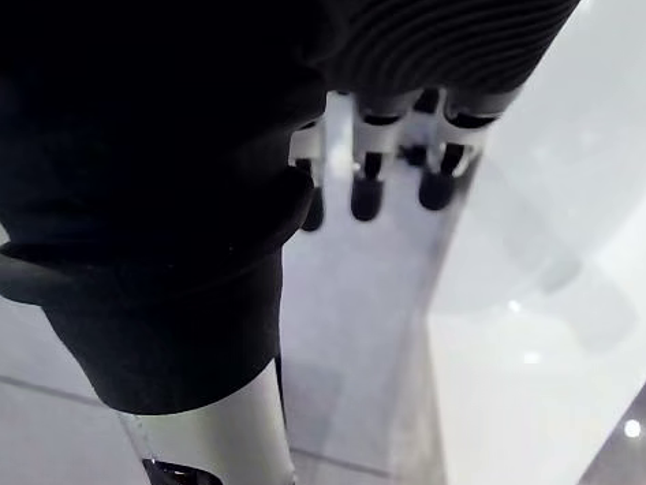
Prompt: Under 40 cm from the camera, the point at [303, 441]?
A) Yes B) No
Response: B) No

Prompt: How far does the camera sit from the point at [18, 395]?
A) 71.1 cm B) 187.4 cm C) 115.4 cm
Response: A) 71.1 cm

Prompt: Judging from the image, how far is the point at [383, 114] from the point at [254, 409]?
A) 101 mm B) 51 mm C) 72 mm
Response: C) 72 mm

